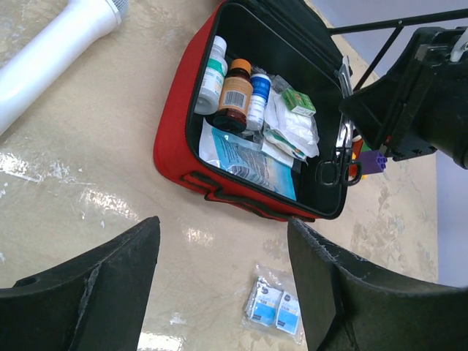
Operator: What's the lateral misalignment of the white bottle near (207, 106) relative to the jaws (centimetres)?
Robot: left 2.9 centimetres
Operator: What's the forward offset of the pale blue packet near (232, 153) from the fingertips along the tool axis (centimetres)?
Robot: about 18.1 centimetres
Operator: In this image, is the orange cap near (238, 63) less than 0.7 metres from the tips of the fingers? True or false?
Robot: true
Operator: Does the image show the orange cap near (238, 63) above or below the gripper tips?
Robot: above
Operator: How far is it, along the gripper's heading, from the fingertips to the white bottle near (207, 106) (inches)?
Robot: about 8.6 inches
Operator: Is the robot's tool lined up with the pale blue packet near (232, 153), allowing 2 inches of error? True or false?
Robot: false
